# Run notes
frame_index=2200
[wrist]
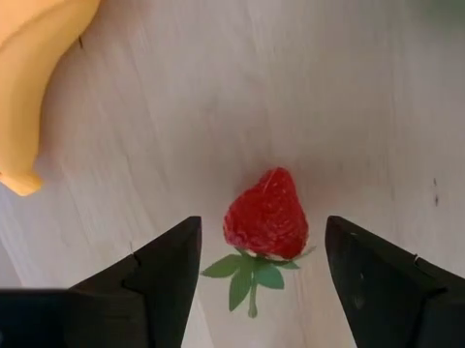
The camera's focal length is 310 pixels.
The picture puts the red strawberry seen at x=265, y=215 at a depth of 102 millimeters.
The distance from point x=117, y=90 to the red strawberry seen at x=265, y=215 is 75 millimeters.
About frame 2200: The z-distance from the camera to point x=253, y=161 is 122 millimeters.
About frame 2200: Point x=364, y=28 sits 105 millimeters from the camera.
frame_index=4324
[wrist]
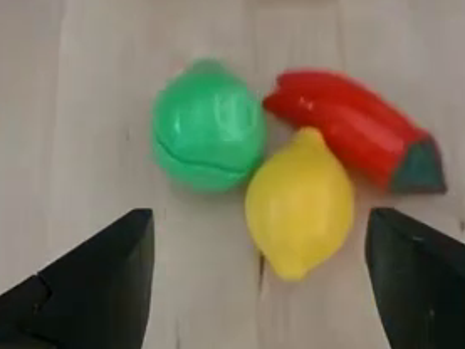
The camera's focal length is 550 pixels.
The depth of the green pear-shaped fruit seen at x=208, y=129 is 206 millimeters.
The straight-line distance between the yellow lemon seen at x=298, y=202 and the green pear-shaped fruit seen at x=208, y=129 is 43 millimeters.
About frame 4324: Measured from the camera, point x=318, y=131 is 234 millimeters away.
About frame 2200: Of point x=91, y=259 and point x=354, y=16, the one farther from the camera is point x=91, y=259.
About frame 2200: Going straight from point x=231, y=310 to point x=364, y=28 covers 125 millimeters.
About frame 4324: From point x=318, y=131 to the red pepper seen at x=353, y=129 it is 15 millimeters.
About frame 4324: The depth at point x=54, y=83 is 256 millimeters.
